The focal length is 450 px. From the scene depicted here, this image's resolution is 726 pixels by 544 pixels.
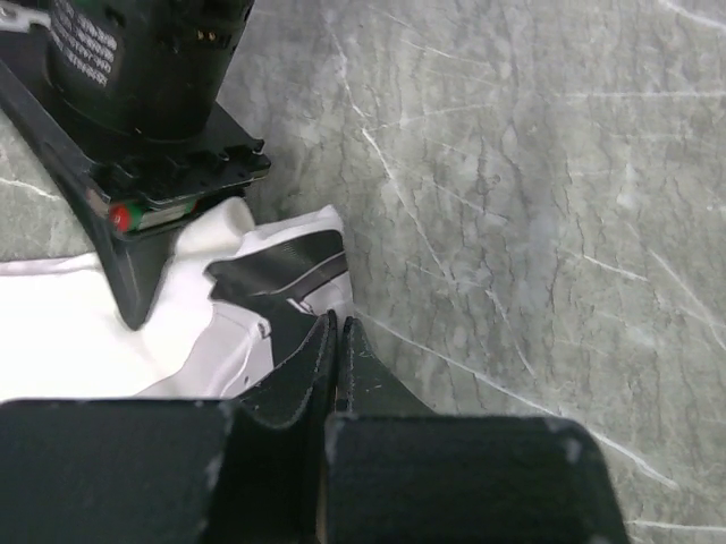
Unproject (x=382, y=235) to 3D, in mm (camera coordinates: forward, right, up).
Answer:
(227, 11, 20)

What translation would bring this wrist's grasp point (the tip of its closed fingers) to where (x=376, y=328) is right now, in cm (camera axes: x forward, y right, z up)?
(7.1, 1.3, -0.9)

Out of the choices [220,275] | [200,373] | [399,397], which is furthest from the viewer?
[200,373]

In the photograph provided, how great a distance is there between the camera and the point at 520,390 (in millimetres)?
209

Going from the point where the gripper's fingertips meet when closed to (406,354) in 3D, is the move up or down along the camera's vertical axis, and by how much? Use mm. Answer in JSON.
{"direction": "down", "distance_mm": 21}

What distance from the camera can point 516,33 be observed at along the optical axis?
236mm

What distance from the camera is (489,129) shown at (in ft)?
0.752

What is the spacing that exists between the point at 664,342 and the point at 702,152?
0.097 metres

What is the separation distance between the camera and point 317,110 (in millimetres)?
240

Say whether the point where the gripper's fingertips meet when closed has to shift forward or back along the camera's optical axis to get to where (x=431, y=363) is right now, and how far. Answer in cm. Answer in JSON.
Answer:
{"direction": "forward", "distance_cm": 6.6}

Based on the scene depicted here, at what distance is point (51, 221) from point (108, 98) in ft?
0.451

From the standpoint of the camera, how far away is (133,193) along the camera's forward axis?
14.8 cm

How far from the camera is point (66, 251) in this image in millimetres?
241

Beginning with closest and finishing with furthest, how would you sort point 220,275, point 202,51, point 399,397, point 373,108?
point 399,397 → point 202,51 → point 220,275 → point 373,108

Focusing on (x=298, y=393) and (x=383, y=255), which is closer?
(x=298, y=393)

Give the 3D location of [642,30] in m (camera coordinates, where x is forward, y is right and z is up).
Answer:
(0.230, 0.147, 0.128)

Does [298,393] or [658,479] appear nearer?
[298,393]

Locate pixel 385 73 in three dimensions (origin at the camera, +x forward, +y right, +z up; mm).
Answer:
(239, 13, 109)

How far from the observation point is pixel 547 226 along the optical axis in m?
0.219

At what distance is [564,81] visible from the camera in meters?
0.230

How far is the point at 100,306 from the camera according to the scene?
8.83 inches

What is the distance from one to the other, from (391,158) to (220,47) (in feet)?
0.349

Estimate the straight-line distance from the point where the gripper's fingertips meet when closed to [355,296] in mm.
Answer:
75

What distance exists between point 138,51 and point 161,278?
3.74 inches

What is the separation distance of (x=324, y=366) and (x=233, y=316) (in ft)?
0.283

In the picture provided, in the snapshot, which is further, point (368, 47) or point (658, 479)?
point (368, 47)

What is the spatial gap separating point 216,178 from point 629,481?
8.79 inches
